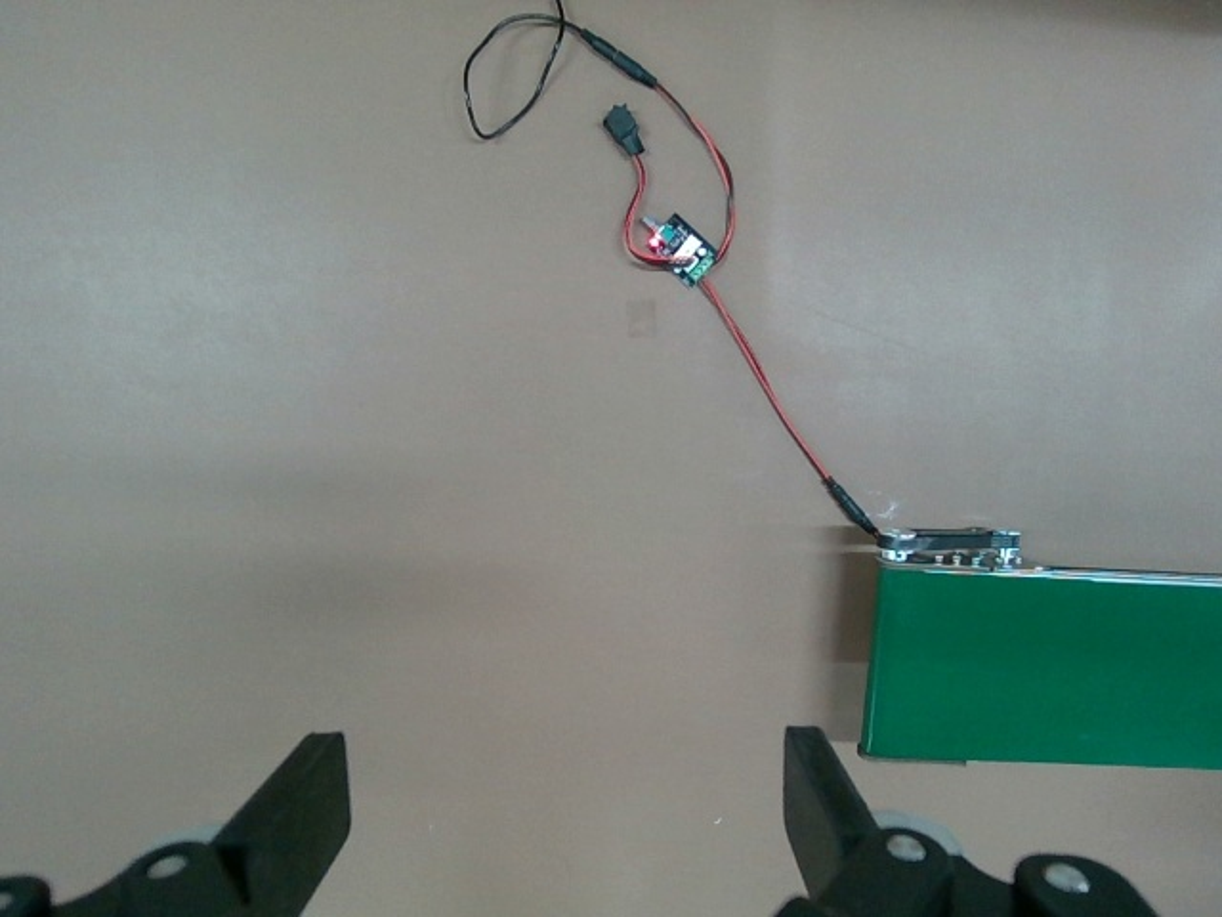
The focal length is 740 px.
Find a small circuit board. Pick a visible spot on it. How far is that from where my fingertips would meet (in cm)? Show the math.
Where the fingertips would meet: at (570, 746), depth: about 16.4 cm
Small circuit board: at (673, 239), depth: about 57.9 cm
Ahead = object depth - fingertip depth = 57.9 - 16.4 = 41.5 cm
Right of the fingertips: about 5.4 cm
Down from the fingertips: about -24.0 cm
Total distance = sqrt(ahead^2 + right^2 + down^2) = sqrt(41.5^2 + 5.4^2 + (-24.0)^2) = 48.2 cm
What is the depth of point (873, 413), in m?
0.608
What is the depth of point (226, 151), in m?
0.572
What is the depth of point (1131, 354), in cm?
60.6
